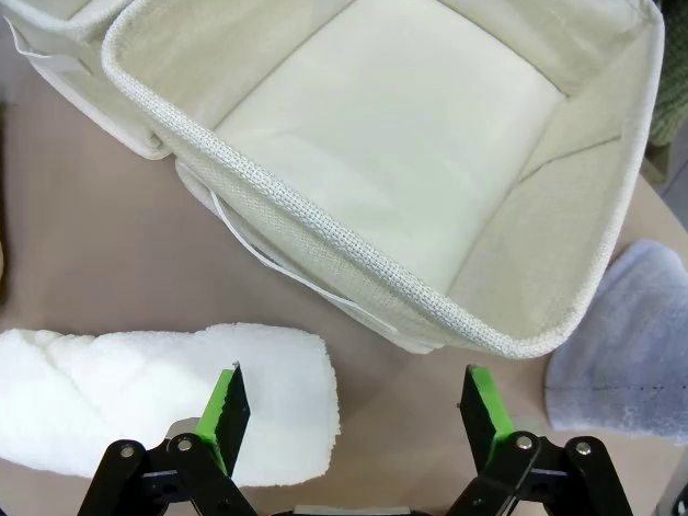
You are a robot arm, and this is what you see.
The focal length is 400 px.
(1) how far between the point at (47, 462) and the blue cone towel at (637, 348)
Use mm.
Solution: ~328 millimetres
(2) The point at (398, 485) or the blue cone towel at (637, 348), which one's closer?
Solution: The blue cone towel at (637, 348) is in front.
(3) Does the point at (414, 311) sit beyond the 200 millimetres mark from the camera? (Y/N)
Solution: N
(4) Is the point at (540, 107) more remote from the camera than the point at (47, 462)? (Y/N)
Solution: Y
(5) Give me the depth of the point at (336, 283). Use mm.
Solution: 171 millimetres.
